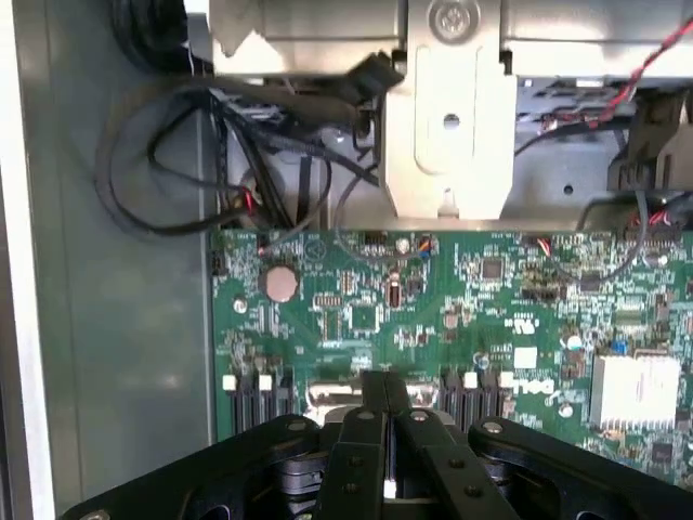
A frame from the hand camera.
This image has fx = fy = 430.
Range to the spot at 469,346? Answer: 9.8 in
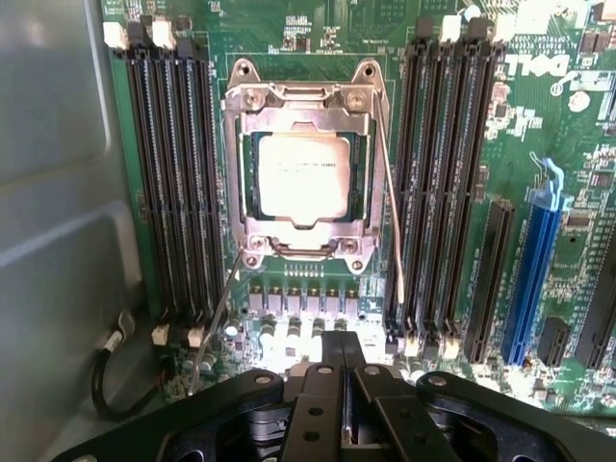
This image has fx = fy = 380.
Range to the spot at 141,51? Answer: 6.1 in
